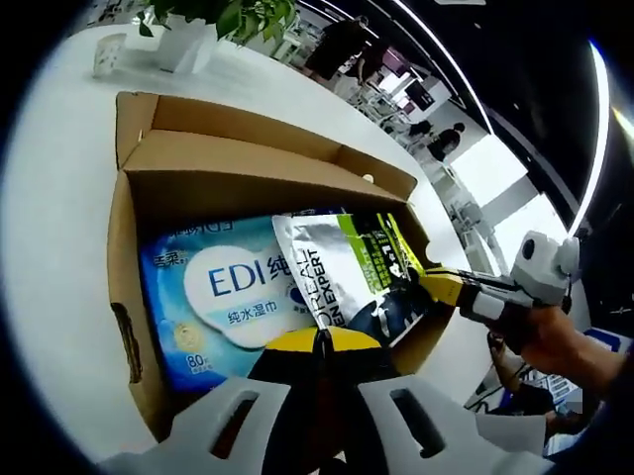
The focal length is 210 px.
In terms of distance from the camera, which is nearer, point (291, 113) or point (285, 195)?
point (285, 195)

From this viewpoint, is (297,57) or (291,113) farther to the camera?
(297,57)

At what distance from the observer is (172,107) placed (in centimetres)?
14.5

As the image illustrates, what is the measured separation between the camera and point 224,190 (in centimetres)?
11.2

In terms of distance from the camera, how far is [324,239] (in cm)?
15.6

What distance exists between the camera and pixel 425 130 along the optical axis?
8.553 feet

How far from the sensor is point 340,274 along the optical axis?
14.7 centimetres

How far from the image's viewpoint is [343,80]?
2.145 metres

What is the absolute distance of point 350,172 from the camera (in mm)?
321

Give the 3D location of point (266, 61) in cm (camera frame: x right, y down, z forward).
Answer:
(-22.2, -67.2, 57.3)

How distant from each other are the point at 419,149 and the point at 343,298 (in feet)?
13.136

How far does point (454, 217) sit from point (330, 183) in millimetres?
5051

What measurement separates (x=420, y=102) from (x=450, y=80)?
2711 mm

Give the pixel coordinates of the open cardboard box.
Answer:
[238,163]

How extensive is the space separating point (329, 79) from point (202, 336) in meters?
2.890

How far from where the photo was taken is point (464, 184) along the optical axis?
4.475 m

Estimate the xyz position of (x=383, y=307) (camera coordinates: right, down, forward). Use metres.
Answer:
(0.048, 0.057, 0.158)

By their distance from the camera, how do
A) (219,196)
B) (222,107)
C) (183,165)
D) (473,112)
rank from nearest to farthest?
(183,165)
(219,196)
(222,107)
(473,112)
